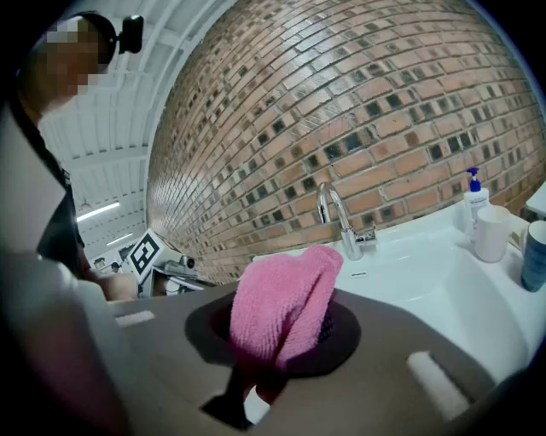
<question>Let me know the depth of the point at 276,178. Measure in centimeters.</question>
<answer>49.1</answer>
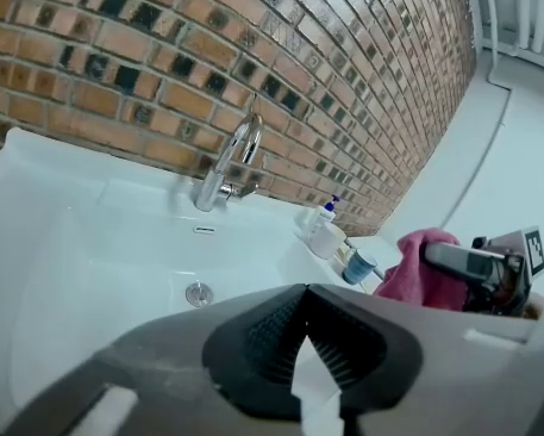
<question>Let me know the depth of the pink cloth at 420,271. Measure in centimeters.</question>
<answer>14.5</answer>
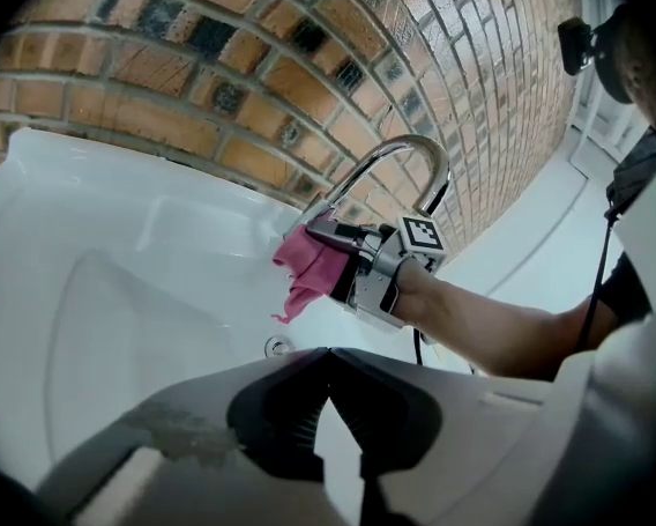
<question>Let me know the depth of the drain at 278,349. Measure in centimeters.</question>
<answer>31.4</answer>
